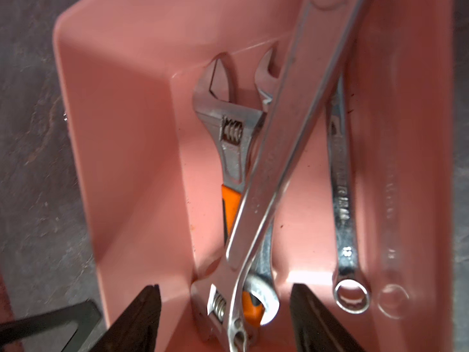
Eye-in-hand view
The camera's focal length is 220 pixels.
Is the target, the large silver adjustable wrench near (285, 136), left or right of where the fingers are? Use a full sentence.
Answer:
Aligning the TCP with the large silver adjustable wrench near (285, 136) requires a shift to the right.
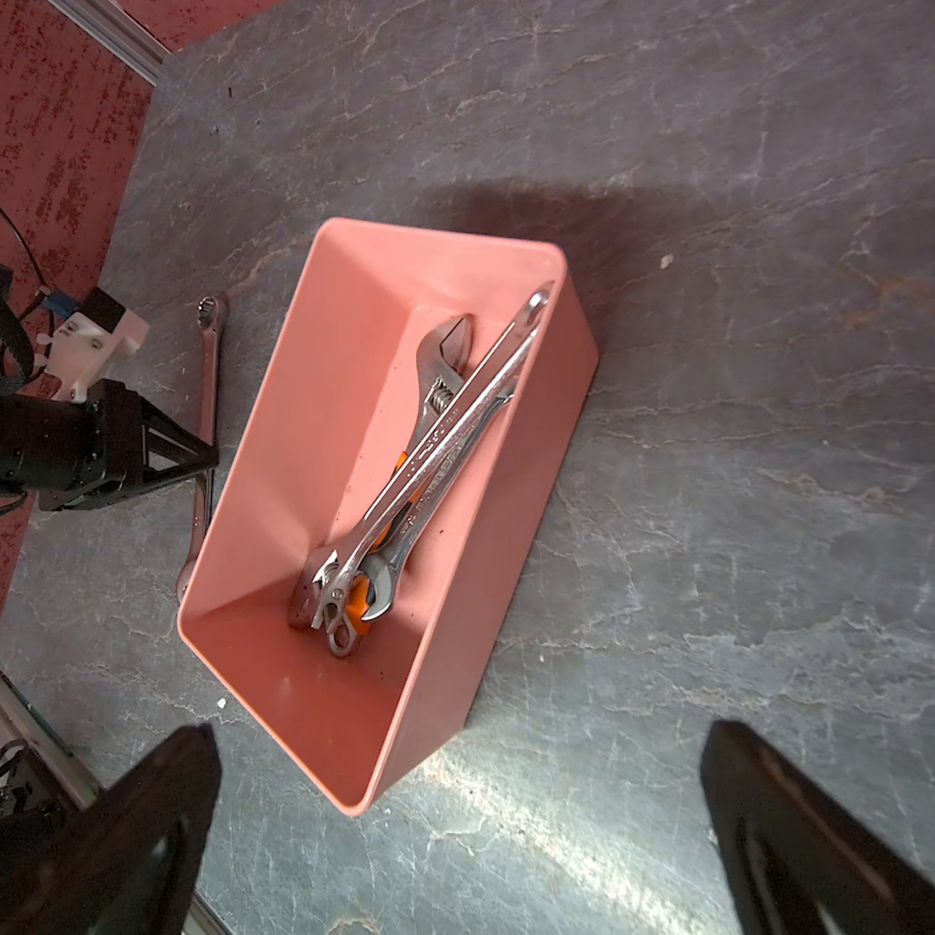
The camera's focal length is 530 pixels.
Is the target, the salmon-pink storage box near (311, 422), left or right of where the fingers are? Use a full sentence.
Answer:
Aligning the TCP with the salmon-pink storage box near (311, 422) requires a shift to the left.
